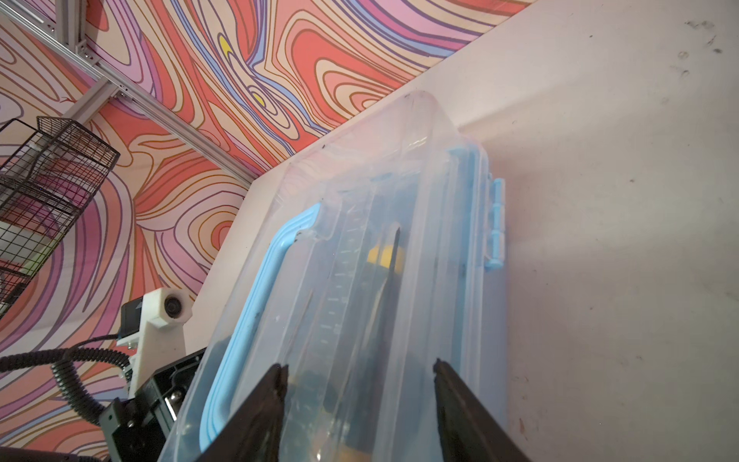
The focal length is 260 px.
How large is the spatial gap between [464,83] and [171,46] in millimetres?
596

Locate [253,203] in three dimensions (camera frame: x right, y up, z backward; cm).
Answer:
(-27.0, 6.8, -69.1)

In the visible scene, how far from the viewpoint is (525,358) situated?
0.514 feet

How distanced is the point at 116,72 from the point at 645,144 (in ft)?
3.10

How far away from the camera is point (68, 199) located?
0.51 m

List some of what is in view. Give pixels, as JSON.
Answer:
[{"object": "clear lid", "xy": [360, 240]}]

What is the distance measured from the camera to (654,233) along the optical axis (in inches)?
5.70

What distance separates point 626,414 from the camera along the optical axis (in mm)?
122

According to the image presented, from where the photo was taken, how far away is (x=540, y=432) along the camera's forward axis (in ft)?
0.45

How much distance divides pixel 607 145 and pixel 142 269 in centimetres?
83.0

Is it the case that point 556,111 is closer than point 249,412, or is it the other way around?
point 249,412

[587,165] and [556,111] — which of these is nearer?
[587,165]

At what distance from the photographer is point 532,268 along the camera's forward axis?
0.18m

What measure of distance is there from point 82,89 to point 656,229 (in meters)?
0.97

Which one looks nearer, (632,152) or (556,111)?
(632,152)

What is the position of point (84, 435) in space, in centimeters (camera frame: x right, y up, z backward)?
(-54.2, -38.7, -51.6)

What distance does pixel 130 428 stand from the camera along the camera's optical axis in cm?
17.2

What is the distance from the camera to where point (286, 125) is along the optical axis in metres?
0.63
